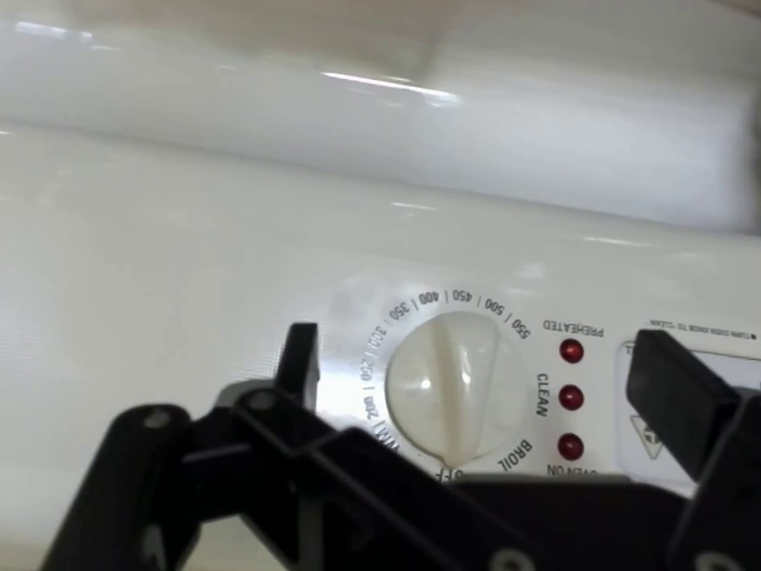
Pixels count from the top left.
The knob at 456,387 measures 5.4 cm across.
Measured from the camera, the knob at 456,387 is 20.7 cm away.
